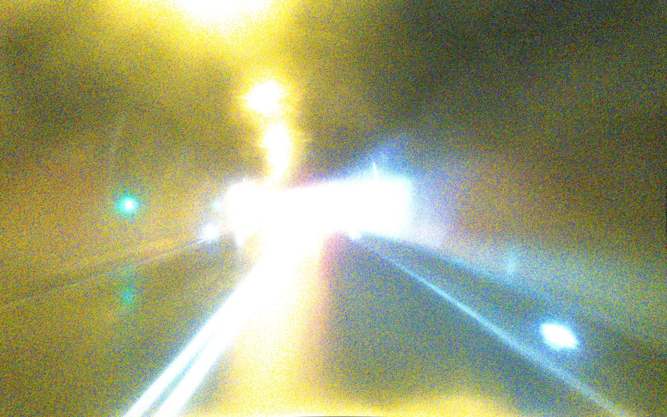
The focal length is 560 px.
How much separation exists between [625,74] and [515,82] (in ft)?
11.8

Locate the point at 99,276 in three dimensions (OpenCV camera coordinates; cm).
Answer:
(-517, 147, 1212)

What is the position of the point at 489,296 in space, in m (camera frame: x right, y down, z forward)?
(2.44, 1.40, 9.08)

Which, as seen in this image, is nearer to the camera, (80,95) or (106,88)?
(80,95)

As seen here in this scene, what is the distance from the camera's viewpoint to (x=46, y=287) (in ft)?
32.5

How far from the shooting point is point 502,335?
23.1 feet

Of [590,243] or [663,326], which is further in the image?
[590,243]

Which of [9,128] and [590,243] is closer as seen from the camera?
[590,243]

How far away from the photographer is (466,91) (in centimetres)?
1339

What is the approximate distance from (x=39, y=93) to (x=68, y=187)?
8.68 feet

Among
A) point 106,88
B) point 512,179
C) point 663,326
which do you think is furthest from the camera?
point 106,88

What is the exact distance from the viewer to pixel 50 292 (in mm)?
9828

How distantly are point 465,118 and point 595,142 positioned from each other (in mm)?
6163

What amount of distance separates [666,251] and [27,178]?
12.1 metres

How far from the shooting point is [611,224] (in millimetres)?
7608

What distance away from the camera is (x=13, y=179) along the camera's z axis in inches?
466

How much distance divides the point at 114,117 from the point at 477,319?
12.8 meters

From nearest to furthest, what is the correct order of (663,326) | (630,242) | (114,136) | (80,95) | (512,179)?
(663,326)
(630,242)
(512,179)
(80,95)
(114,136)

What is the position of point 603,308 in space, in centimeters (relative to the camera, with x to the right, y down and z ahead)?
(351, 131, 745)

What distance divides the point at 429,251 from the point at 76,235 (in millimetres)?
10448

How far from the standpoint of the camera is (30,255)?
12136mm

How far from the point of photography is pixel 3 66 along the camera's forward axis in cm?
1090

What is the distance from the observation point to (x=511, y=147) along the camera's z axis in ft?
37.7
